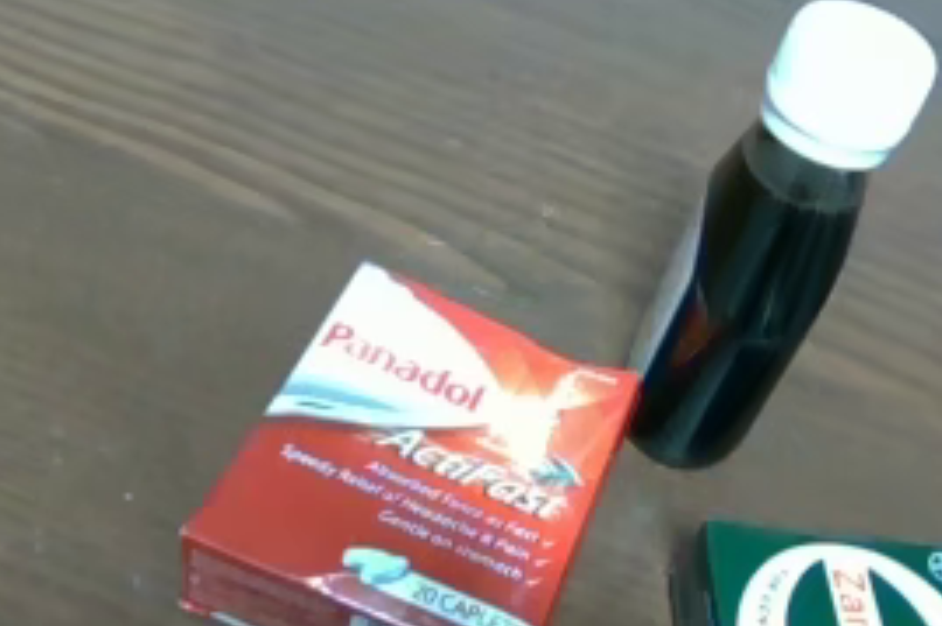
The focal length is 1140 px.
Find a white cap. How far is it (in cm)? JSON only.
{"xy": [852, 64], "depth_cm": 21.9}
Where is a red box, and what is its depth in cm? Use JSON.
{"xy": [386, 529], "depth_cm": 22.3}
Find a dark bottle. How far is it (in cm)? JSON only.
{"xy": [758, 253], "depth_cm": 24.1}
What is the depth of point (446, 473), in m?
0.23
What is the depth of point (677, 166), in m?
0.37
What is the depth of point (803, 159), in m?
0.23
